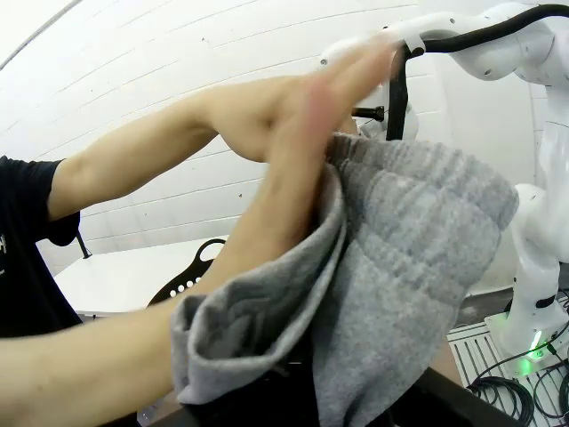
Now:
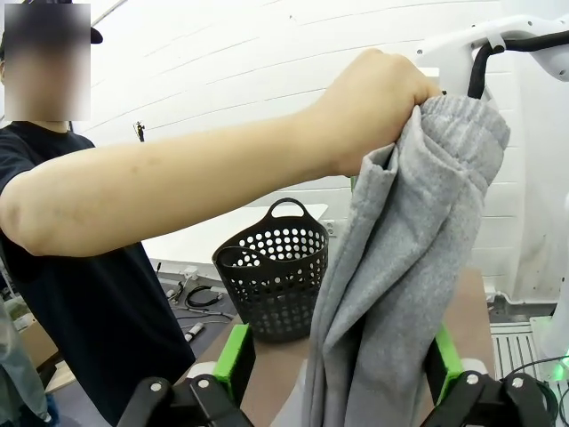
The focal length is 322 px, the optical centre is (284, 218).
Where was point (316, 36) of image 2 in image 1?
[230, 57]
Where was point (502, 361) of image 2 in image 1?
[465, 368]
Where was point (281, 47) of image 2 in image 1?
[195, 72]
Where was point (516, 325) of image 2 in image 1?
[471, 327]
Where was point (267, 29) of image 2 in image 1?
[179, 54]
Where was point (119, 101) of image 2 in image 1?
[36, 142]
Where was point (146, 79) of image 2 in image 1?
[61, 117]
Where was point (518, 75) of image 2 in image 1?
[440, 75]
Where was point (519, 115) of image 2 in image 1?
[443, 115]
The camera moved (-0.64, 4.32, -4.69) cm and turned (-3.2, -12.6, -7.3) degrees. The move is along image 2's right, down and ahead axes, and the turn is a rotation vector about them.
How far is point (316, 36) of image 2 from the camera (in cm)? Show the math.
In image 1: (230, 57)
Lens distortion: too large to triangulate
Depth ≈ 155.9 cm
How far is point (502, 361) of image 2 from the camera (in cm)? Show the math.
In image 1: (465, 368)
Lens distortion: too large to triangulate
Depth ≈ 58.4 cm
